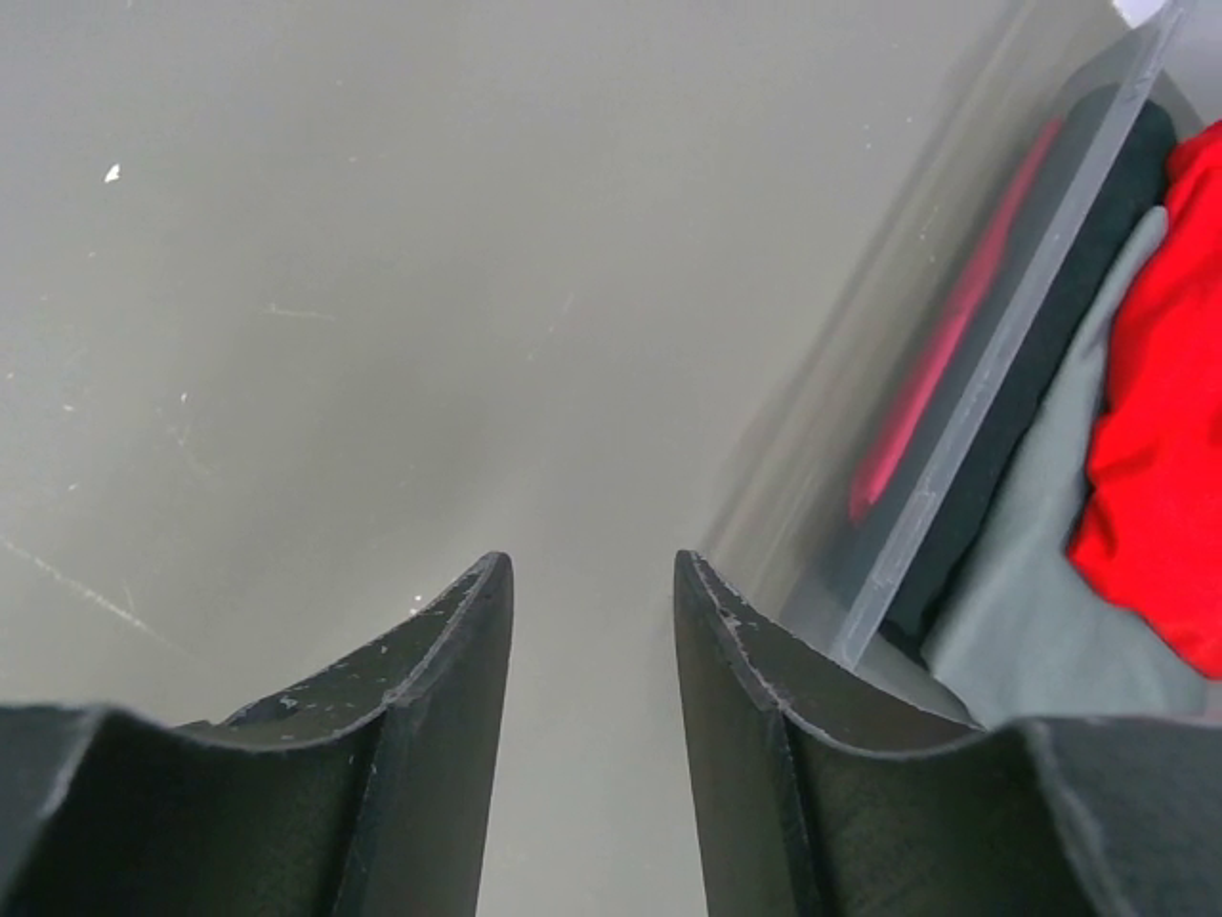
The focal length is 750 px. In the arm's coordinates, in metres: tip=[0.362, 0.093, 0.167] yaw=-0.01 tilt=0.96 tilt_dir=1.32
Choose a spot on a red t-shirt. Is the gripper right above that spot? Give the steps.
Red t-shirt: at (1165, 461)
Going straight down, the gripper lands at: (467, 532)
Offset right in the image ≈ 0.272 m
Offset up in the image ≈ 0.031 m
Image right, in the arm's axes = (cos(yaw), sin(yaw)) = (cos(-0.01), sin(-0.01)) = (1.000, -0.010)
Image up, in the arm's axes = (-sin(yaw), cos(yaw)) = (0.010, 1.000)
Move = offset right · image right + offset up · image up = 0.272 · (1.000, -0.010) + 0.031 · (0.010, 1.000) = (0.272, 0.028) m
New position = tip + move = (0.362, 0.093) + (0.272, 0.028) = (0.634, 0.121) m
Length of the move = √(0.272² + 0.028²) = 0.273 m
Lined up (within 0.02 m)? 0.273 ≥ 0.02, so no
